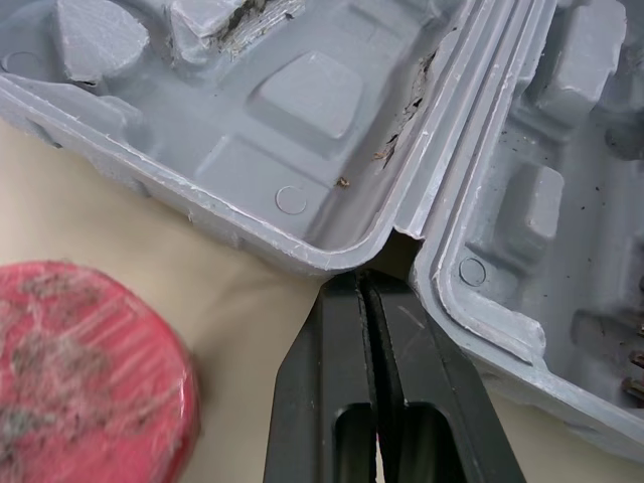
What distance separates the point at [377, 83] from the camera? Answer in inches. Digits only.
5.1
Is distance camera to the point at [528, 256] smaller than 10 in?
Yes
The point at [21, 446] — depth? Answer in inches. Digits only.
2.5
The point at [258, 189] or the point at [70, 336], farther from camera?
point at [258, 189]
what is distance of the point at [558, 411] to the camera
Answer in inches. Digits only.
3.2
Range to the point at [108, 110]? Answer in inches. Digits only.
3.4
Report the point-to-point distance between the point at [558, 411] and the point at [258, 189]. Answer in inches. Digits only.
3.4
